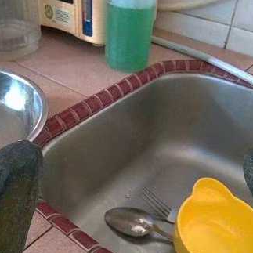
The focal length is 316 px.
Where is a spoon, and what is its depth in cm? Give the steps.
Pixel: (130, 222)
Edge pixels: (137, 237), (140, 209)
Size in pixels = √((140 - 137)² + (237 - 209)²) = 28 px
Real size ≈ 3.9 cm
Depth = focal length · real size / size in pixels = 316 · 3.9 / 28 = 44.0 cm
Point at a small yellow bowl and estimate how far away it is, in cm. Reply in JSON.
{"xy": [221, 240], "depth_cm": 39.0}
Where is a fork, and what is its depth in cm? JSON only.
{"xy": [157, 204], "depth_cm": 44.9}
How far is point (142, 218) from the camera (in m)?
0.417
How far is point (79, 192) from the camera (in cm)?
38.8
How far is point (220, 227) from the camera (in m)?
0.400
